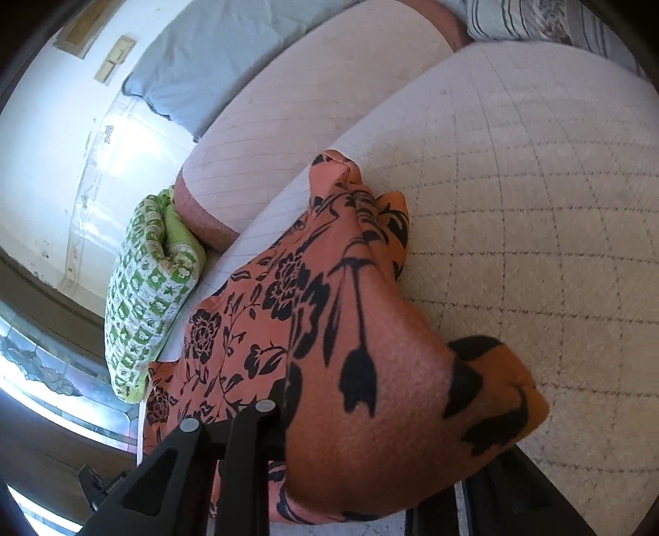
Input: Let me know the depth of the point at <207, 176>.
Output: I'd estimate 17.5 in.
Input: Which is closest to the camera between the point at <231, 287> and the point at <143, 261>?
Output: The closer one is the point at <231, 287>.
Input: Of the point at <377, 139> and the point at <209, 221>, which one is farther from the camera?
Output: The point at <209, 221> sits farther back.
Input: Looking at this photo, what's the depth of the point at <159, 342>?
Output: That's 18.9 in.
Input: For this image, determine the depth of the point at <166, 231>.
Output: Roughly 19.9 in.
Input: What's the length of the vector from the point at <231, 287> to the point at <159, 342>?
Output: Straight line: 14.5 in.
